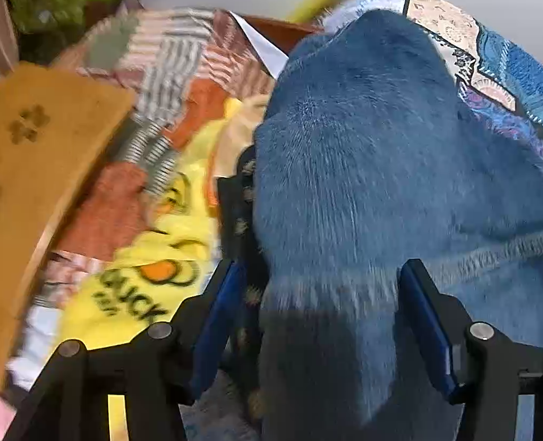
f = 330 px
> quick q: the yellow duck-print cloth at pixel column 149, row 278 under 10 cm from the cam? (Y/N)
N
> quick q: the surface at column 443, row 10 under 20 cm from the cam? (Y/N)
N
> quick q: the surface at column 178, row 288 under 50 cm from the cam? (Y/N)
Y
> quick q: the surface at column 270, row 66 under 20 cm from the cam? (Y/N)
N
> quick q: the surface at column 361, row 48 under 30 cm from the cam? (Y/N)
Y
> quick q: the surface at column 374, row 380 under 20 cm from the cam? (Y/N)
Y
